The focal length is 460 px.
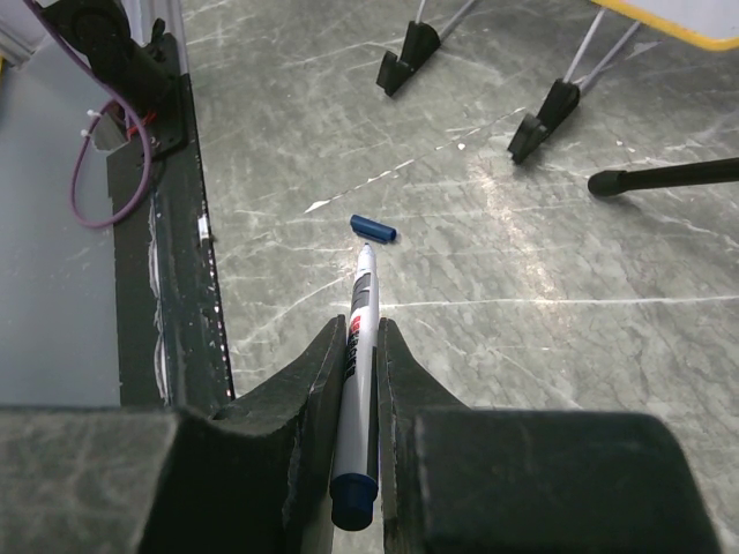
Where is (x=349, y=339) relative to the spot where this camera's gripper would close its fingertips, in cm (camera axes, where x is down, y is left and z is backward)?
(0.2, 0.4, 0.7)

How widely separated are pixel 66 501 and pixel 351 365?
0.322ft

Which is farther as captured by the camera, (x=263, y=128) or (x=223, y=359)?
(x=263, y=128)

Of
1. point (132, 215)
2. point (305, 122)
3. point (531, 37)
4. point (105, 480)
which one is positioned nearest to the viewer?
point (105, 480)

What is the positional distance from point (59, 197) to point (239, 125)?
0.261 m

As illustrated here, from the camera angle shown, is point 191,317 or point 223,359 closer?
point 223,359

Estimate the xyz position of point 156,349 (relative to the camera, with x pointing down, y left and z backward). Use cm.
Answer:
(7.0, 20.9, -42.4)

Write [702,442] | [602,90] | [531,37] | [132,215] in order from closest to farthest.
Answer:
[702,442] < [602,90] < [531,37] < [132,215]

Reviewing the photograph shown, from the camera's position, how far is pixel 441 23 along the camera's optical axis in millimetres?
444

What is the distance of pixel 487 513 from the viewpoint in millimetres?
29

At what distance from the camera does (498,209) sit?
357 mm

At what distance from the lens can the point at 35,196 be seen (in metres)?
0.577

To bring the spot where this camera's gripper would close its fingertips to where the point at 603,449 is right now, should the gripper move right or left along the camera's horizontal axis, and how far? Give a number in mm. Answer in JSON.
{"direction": "right", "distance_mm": 21}

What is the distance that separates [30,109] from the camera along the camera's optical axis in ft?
2.158

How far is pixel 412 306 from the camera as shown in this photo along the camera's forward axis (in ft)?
1.163

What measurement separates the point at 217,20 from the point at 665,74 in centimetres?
52.0

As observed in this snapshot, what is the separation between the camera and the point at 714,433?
263 mm

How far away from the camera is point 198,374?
0.400m

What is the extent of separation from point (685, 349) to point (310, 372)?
0.278 meters

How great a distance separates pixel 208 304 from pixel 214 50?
0.340m

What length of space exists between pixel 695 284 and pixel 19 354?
63.4 cm

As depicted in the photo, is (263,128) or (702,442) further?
(263,128)

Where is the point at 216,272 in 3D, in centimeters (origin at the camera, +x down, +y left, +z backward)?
(-0.2, 15.6, -43.5)

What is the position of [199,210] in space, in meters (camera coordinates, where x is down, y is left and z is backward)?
(-0.067, 0.187, -0.470)

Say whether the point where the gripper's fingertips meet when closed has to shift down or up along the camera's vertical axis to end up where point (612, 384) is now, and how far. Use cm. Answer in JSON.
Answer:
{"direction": "down", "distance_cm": 5.2}

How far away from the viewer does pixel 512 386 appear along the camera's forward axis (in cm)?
31.0

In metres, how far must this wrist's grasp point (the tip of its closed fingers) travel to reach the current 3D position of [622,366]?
0.220
